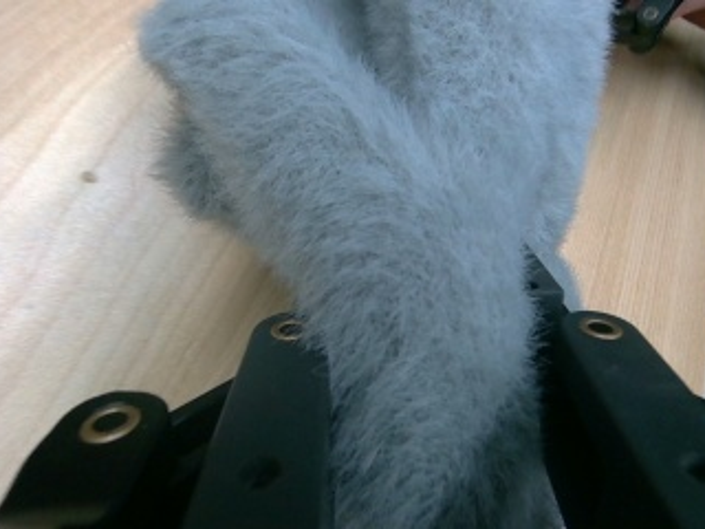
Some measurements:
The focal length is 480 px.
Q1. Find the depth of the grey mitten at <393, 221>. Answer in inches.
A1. 2.9 inches

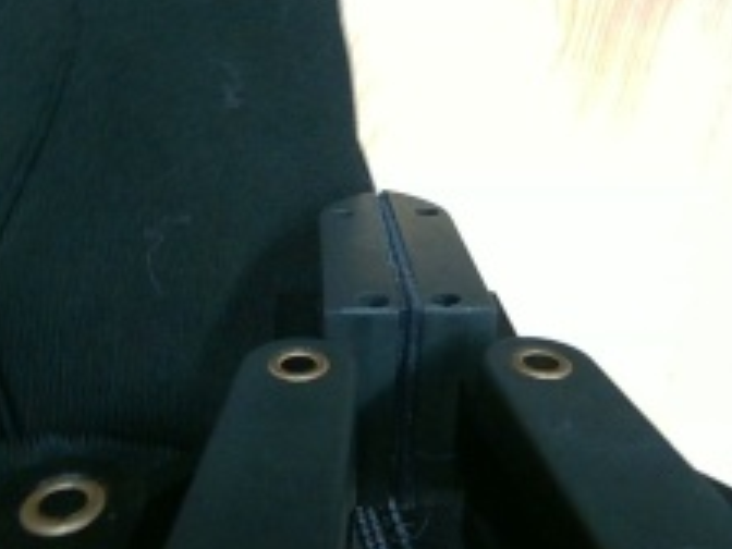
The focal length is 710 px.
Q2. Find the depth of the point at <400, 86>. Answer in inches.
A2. 5.5 inches

